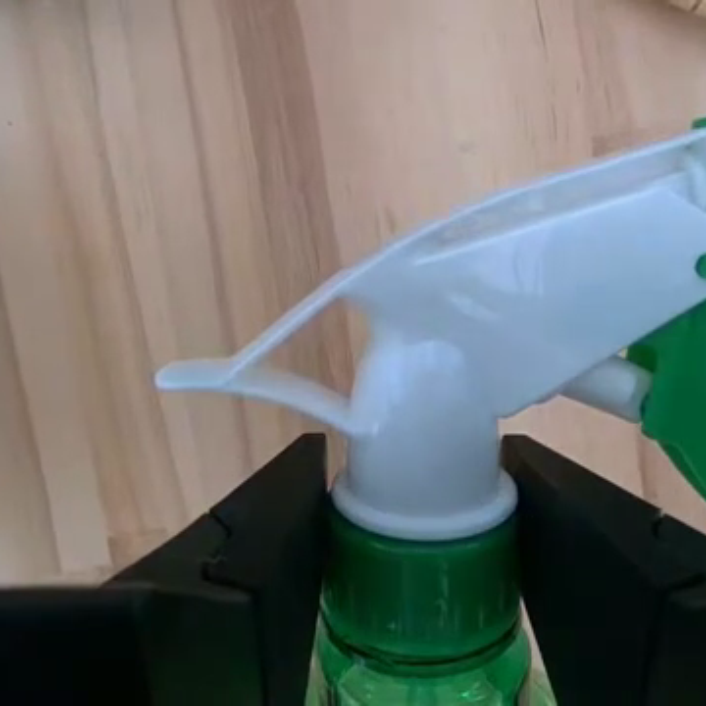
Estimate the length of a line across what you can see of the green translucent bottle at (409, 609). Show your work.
Real size: about 2.8 cm
Endpoints: (322, 609), (518, 609)
Size in pixels = 518 - 322 = 196 px
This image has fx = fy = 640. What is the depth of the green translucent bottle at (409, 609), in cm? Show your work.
Distance = focal length * real size / size in pixels = 640 * 2.8 / 196 = 9.1 cm
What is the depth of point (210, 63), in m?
0.261
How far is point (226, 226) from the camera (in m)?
0.265
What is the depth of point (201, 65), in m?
0.261
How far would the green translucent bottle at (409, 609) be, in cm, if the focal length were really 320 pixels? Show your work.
Distance = focal length * real size / size in pixels = 320 * 2.8 / 196 = 4.6 cm
